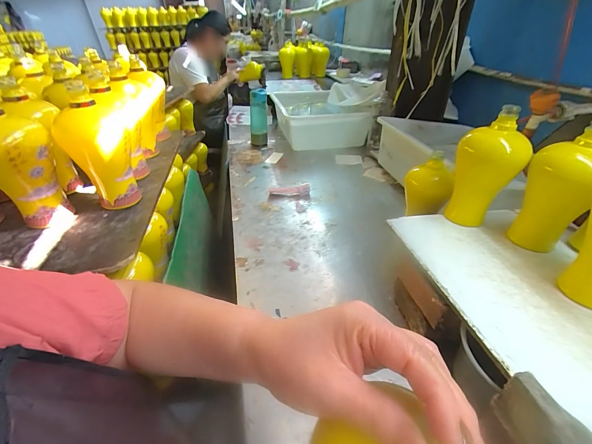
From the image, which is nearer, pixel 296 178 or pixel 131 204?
pixel 131 204

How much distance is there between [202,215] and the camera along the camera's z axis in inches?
36.18

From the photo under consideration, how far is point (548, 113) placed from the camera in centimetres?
58.3

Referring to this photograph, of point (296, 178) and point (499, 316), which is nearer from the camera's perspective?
point (499, 316)

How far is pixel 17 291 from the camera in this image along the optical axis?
0.218 metres

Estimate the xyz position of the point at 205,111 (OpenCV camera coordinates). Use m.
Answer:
(-0.480, -0.585, 1.526)

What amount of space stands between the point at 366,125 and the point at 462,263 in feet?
2.740

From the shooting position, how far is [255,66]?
5.066 ft

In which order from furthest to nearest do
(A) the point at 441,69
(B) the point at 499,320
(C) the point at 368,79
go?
(C) the point at 368,79 > (A) the point at 441,69 > (B) the point at 499,320

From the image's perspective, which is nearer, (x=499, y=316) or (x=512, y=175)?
(x=499, y=316)

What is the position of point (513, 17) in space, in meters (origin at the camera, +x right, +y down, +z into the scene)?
(0.658, -0.618, 0.875)

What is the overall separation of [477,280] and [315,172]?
0.671 m

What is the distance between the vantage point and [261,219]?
76.6 centimetres

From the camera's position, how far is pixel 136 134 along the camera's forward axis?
0.567 meters

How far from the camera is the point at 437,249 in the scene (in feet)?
1.611

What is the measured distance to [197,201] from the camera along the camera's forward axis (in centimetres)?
88.5

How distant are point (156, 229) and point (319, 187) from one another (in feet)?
1.661

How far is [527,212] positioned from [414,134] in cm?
61.9

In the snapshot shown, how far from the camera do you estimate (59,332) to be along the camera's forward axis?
22.6 cm

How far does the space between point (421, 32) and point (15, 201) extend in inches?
41.10

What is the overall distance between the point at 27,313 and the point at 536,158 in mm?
655

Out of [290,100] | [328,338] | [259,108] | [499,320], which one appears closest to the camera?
[328,338]

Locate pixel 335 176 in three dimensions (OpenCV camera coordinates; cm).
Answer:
(13.6, -15.9, 100.4)
